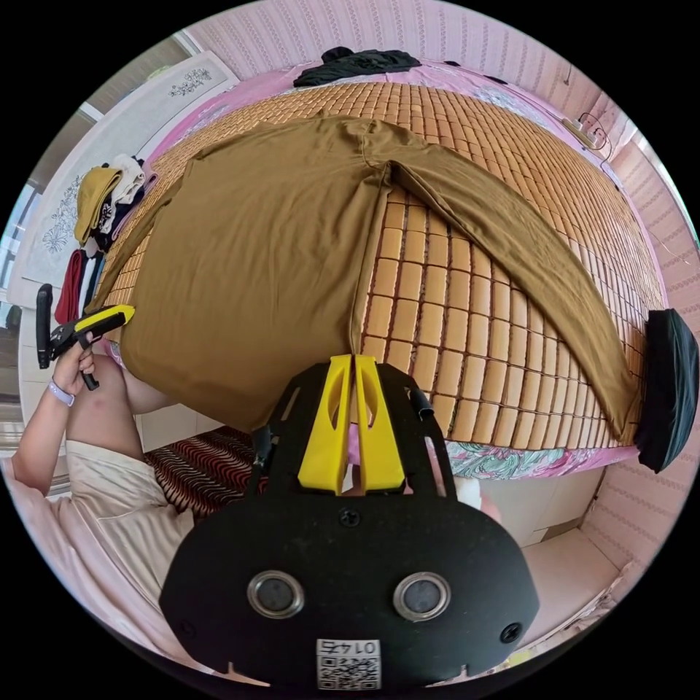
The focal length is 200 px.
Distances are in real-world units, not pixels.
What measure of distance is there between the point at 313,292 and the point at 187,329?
162mm

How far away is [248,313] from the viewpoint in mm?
181

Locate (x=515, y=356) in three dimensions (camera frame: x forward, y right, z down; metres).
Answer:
(0.146, 0.146, 0.000)

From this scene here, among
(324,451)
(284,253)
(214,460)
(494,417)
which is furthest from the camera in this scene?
(214,460)

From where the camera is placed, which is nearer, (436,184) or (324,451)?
(324,451)

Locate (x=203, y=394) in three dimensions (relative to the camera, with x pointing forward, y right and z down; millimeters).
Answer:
(194, -168, 43)

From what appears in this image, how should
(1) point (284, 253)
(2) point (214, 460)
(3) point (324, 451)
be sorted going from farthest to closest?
(2) point (214, 460)
(1) point (284, 253)
(3) point (324, 451)

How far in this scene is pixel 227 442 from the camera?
40.9 centimetres

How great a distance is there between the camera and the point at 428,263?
0.162m

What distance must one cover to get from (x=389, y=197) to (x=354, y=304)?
0.129 meters

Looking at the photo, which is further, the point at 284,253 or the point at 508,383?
the point at 284,253

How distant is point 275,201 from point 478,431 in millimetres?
319

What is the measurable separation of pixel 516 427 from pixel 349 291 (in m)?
0.195

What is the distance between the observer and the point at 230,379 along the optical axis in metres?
0.183

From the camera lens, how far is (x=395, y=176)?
0.162 m

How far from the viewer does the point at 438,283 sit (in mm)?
160

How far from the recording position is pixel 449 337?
15.5cm

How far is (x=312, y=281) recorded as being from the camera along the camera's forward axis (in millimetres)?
175

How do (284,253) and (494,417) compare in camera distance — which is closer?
(494,417)

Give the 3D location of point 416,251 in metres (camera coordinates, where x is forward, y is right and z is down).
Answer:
(0.165, 0.059, -0.094)

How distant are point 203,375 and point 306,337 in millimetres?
130

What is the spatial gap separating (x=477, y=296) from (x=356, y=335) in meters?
0.111

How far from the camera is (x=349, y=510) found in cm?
4.5
